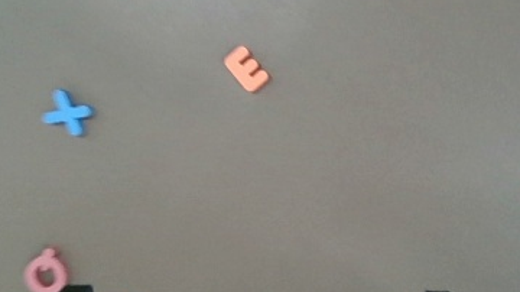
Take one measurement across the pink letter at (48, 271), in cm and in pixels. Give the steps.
Physical size: about 3.7 cm
Edge pixels: (29, 289), (63, 260)
Size in the image = sqrt((63 - 29)^2 + (289 - 260)^2) = 45 px
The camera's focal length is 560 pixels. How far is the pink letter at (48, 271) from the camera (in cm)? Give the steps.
Distance from the camera = focal length * physical size / size in the image = 560 * 3.7 / 45 = 46.0 cm
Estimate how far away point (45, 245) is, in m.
0.45
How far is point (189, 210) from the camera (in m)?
0.44
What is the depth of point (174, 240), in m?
0.44
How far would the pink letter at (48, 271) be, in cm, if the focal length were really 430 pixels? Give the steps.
Distance from the camera = focal length * physical size / size in the image = 430 * 3.7 / 45 = 35.4 cm
